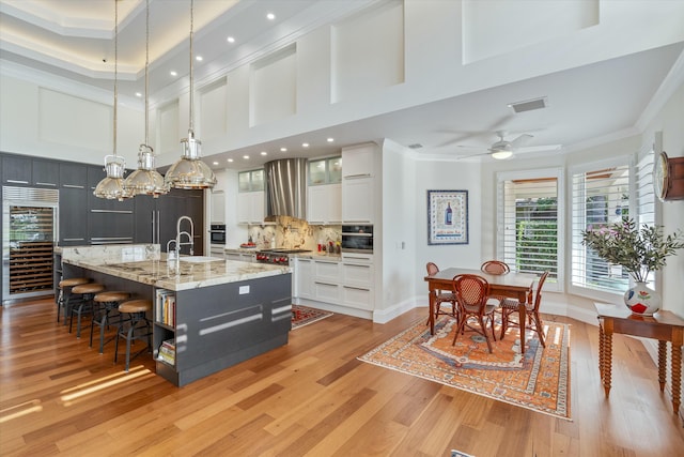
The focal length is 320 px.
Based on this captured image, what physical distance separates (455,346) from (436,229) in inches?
100.0

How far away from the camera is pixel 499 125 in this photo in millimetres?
4102

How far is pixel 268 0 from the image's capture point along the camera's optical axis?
157 inches

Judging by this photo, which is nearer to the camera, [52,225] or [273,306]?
[273,306]

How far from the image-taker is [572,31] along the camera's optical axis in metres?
2.77

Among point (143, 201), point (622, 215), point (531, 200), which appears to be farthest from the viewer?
point (143, 201)

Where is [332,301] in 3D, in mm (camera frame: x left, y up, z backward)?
(154, -1230, -5395)

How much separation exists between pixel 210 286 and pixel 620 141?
5555 mm

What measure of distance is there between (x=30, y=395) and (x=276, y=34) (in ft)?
16.4

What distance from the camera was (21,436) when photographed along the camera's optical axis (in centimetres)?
216

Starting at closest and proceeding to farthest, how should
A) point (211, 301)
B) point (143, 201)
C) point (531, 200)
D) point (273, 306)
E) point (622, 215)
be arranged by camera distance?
point (211, 301), point (273, 306), point (622, 215), point (531, 200), point (143, 201)

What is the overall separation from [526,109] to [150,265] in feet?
15.4

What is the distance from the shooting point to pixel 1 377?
9.78 feet

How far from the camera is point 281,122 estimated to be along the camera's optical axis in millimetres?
4824

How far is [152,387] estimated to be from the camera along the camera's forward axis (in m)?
2.83

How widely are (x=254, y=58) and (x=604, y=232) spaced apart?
5.31m

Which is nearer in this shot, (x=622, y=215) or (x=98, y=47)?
(x=622, y=215)

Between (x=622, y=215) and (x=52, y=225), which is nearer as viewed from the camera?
(x=622, y=215)

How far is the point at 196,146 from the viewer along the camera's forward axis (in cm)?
326

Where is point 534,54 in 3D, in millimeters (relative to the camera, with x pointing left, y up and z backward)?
(-1698, 1533, -2805)

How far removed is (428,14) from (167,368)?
443cm

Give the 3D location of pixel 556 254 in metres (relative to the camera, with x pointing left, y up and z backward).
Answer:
(-3.53, -0.42, -5.24)

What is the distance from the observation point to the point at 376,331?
174 inches
